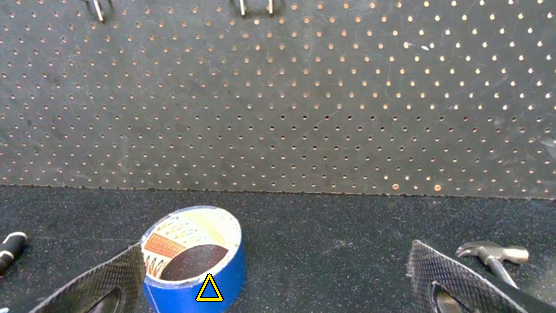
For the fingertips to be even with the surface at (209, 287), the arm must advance 0.072 m.
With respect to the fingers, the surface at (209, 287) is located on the left.
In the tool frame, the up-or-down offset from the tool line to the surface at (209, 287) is 0.117 m down.
